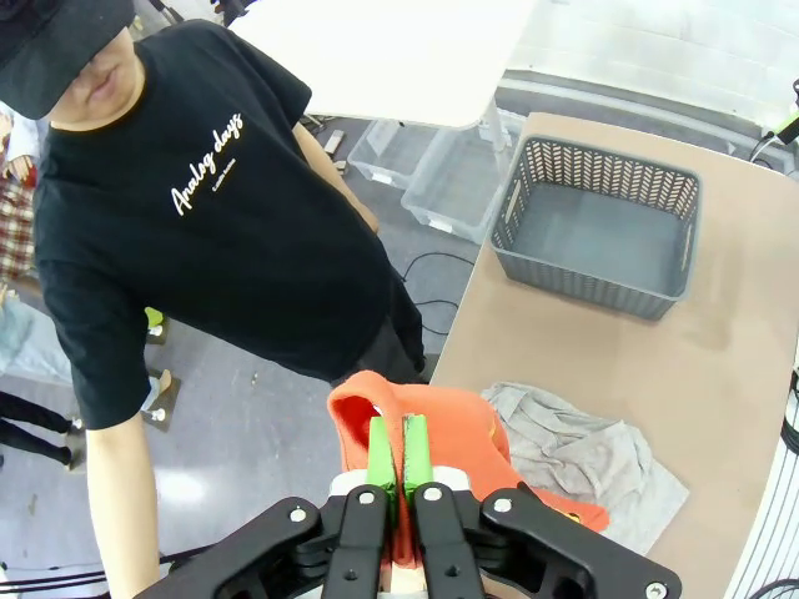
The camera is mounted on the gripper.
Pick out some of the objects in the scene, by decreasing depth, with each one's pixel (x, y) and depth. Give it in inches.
- clear plastic bin: [388, 152]; 81.4 in
- clear plastic bin: [455, 190]; 72.5 in
- white table: [433, 63]; 39.5 in
- gray plastic basket: [597, 226]; 28.4 in
- gray cloth: [557, 447]; 24.0 in
- black t-shirt: [202, 206]; 18.8 in

